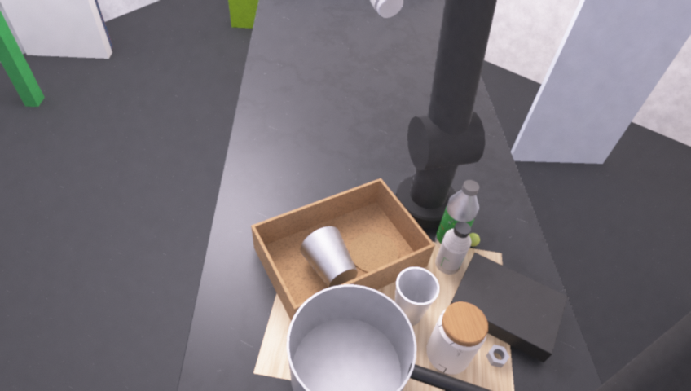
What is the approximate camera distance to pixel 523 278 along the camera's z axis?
0.898 m

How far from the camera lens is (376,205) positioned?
1.044 m

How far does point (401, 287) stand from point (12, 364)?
1.594m

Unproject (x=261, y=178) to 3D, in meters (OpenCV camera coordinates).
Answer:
(-0.197, -0.039, 1.079)

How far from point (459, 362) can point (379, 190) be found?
1.325 ft

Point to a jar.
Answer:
(456, 337)

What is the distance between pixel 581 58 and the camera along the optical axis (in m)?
2.085

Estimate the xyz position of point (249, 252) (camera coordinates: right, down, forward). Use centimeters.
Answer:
(-19.6, 11.8, 93.8)

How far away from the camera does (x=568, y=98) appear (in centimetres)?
225.4

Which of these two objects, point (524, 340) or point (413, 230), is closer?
point (524, 340)

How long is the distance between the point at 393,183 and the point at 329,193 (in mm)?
159

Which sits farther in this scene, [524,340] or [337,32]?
[337,32]

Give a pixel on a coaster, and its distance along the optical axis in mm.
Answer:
[372, 251], 954 mm

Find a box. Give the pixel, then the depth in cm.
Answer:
(513, 305), 85.5 cm

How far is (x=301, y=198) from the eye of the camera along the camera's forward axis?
1047 millimetres

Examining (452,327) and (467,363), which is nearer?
(452,327)

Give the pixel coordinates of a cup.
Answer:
[415, 291]

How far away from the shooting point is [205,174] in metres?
2.333

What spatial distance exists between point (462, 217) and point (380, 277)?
0.197 m

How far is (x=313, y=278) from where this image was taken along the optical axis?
2.966 feet

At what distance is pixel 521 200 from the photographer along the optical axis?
3.578 feet
